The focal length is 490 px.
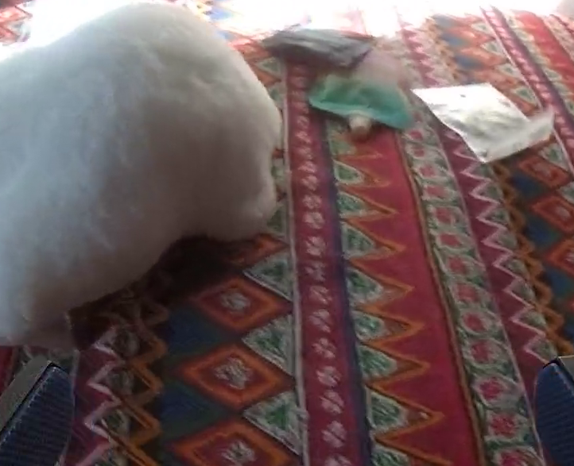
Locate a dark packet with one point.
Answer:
(316,46)

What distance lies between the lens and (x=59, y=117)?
198 mm

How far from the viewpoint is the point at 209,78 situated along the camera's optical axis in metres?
0.225

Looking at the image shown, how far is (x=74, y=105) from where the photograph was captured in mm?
198

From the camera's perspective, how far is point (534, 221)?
0.289 metres

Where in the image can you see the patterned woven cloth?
[308,410]

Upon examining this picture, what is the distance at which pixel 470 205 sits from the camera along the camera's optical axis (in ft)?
0.965

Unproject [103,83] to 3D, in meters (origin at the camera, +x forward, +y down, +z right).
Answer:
(0.198, -0.060, -0.076)

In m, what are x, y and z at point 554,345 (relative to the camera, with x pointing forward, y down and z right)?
(0.237, 0.061, 0.136)

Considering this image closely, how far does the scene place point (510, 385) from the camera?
0.224m

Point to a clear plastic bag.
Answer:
[491,120]

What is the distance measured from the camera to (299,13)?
402 millimetres

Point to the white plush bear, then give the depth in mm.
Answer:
[54, 163], 199 mm

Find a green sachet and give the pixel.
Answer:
(360, 104)

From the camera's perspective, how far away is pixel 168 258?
0.842 ft
